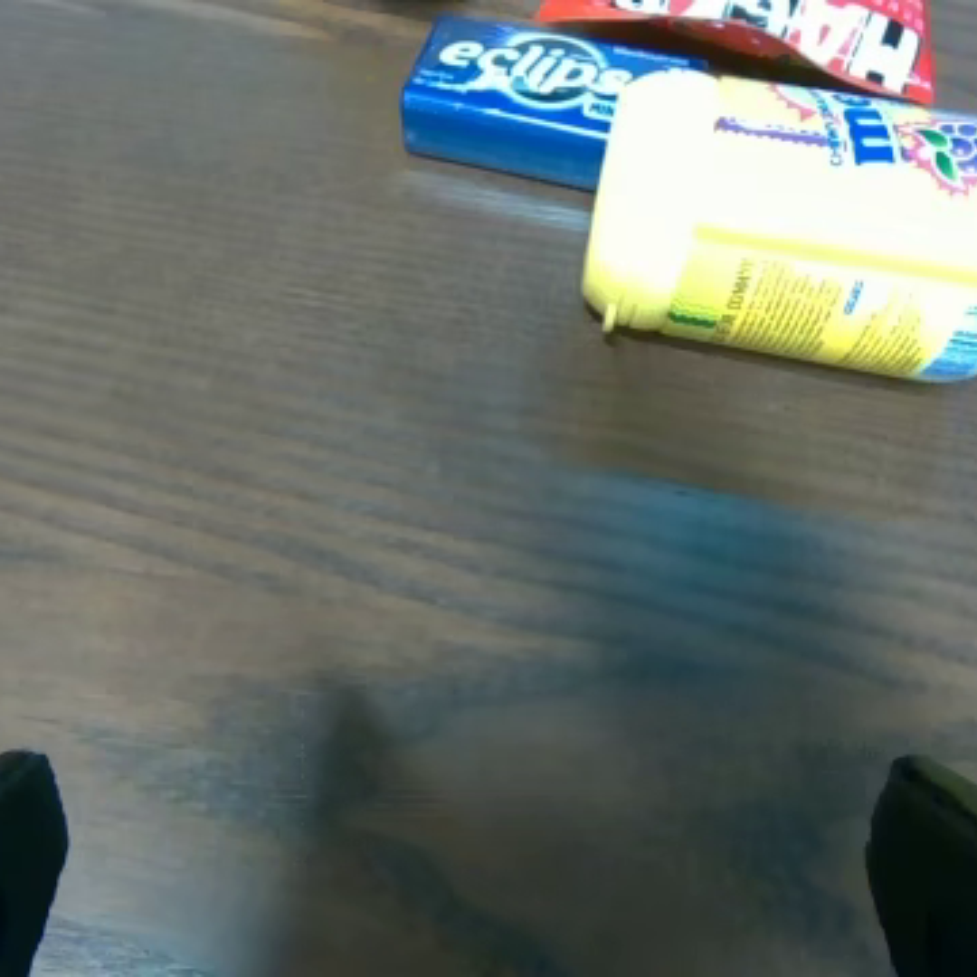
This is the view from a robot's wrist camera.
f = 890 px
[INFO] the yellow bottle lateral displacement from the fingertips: right by 2.9 inches
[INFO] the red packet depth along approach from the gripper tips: 8.1 inches
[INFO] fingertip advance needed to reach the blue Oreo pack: 7.2 inches
